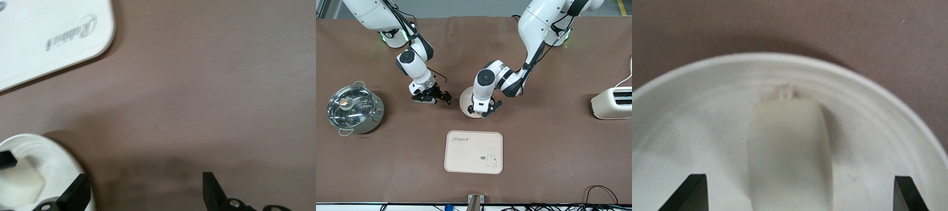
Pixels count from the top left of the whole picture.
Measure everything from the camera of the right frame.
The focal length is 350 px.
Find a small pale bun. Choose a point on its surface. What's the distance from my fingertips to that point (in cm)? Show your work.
Where the fingertips would meet: pixel (800, 199), depth ≈ 16.4 cm
Small pale bun: pixel (789, 163), depth ≈ 16.4 cm
Forward = object depth - fingertip depth = 16.4 - 16.4 = 0.0 cm
Right of the fingertips ≈ -0.5 cm
Down from the fingertips ≈ -1.7 cm
Total distance = sqrt(forward^2 + right^2 + down^2) = sqrt(0.0^2 + (-0.5)^2 + (-1.7)^2) = 1.8 cm
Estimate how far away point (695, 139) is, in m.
0.17
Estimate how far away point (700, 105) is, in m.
0.17
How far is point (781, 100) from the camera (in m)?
0.17
